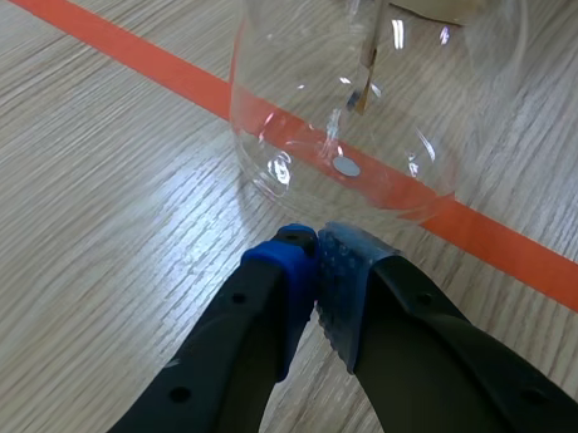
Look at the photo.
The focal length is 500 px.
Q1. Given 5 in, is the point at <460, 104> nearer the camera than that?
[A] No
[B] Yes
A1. A

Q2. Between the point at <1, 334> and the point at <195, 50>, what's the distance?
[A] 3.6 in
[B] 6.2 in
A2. B

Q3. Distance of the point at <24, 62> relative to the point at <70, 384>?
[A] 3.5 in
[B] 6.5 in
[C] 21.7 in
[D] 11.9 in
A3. B

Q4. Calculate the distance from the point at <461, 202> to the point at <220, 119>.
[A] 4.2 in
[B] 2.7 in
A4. A

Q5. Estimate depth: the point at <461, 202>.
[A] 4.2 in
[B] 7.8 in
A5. B

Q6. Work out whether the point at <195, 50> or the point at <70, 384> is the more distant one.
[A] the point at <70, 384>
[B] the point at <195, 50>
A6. B

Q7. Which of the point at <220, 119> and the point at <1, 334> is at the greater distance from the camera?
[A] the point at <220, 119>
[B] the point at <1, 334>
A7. A

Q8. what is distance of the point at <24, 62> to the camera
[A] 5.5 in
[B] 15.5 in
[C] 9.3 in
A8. C

